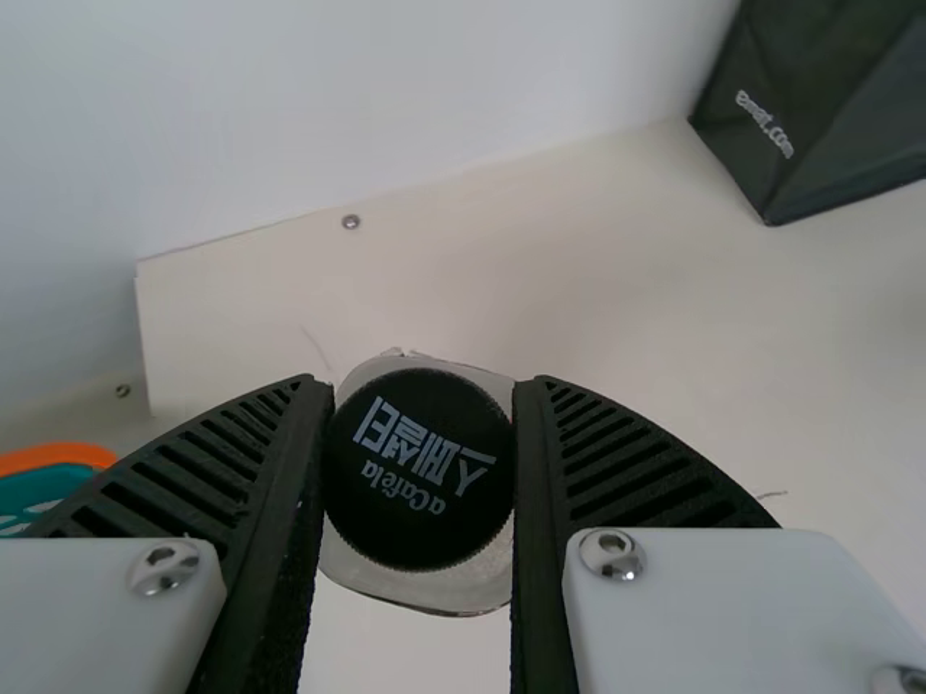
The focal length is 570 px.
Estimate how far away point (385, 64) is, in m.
0.369
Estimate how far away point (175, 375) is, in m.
0.397
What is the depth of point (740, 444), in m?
0.376
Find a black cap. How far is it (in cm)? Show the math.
Pixel: (420, 447)
Endpoints: (418, 369), (418, 570)
Span in pixels = 570 - 369 = 201 px
Real span ≈ 3.8 cm
Depth = focal length · real span / span in pixels = 570 · 3.8 / 201 = 10.8 cm
